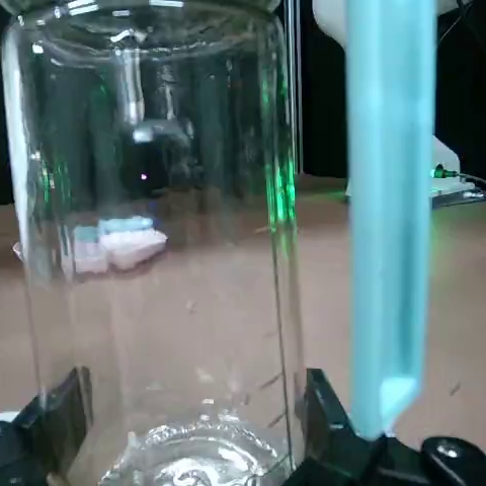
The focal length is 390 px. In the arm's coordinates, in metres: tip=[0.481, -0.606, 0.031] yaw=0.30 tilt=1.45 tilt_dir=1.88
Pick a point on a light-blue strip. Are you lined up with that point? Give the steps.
Light-blue strip: at (387, 201)
Going straight down, the gripper lands at: (203, 446)
Offset right in the image: about 0.055 m
Offset up in the image: about -0.049 m (measured parallel to the ground, though from here the point appears above the landing spot)
Image right, in the arm's axes = (cos(yaw), sin(yaw)) = (cos(0.30), sin(0.30)) = (0.955, 0.296)
Image up, in the arm's axes = (-sin(yaw), cos(yaw)) = (-0.296, 0.955)
Move = offset right * image right + offset up * image up = 0.055 * (0.955, 0.296) + (-0.049) * (-0.296, 0.955) = (0.067, -0.031) m
Goal = tip + move = (0.481, -0.606) + (0.067, -0.031) = (0.548, -0.637) m
Length of the move = sqrt(0.067^2 + (-0.031)^2) = 0.074 m
Lined up (within 0.02 m)? 0.074 >= 0.02, so no
